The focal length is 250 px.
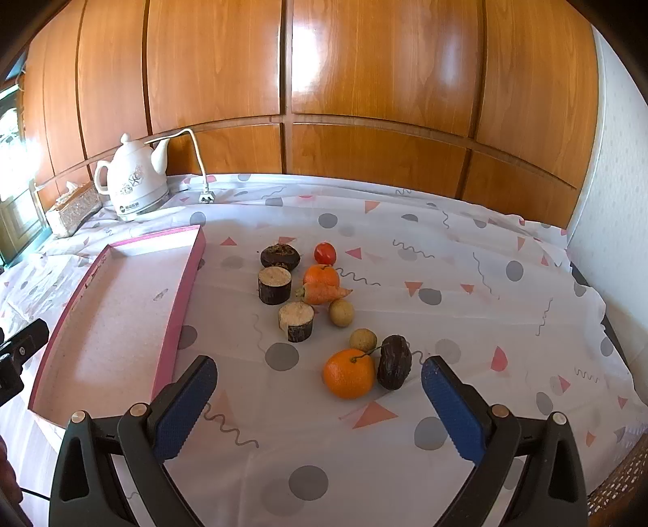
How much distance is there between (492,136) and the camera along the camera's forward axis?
35.7 centimetres

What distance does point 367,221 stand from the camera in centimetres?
39.1

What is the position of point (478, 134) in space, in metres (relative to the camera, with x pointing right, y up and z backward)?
(0.328, 0.304, -0.365)

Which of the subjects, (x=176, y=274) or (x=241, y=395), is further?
(x=176, y=274)

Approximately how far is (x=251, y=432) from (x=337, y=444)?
0.065 meters

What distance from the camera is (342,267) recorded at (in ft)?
1.055

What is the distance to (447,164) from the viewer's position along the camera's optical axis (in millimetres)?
428

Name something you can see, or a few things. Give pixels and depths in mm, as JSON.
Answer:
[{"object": "small tomato", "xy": [325, 252], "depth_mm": 309}, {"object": "dark wrinkled fruit", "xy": [394, 362], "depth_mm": 178}, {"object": "shallow pink-rimmed tray", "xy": [190, 276], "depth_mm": 267}, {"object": "carrot", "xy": [324, 293], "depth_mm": 252}]

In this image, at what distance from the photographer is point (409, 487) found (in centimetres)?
12.6

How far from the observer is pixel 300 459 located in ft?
0.476

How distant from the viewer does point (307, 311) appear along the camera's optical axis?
23.0 centimetres

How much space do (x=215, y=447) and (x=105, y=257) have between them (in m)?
0.348

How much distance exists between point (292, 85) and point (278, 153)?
0.513 feet

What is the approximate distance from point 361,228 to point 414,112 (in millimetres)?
269

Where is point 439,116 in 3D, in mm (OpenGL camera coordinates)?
(238, 325, -366)

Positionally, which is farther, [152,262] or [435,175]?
[435,175]

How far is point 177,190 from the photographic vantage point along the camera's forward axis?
0.519 m
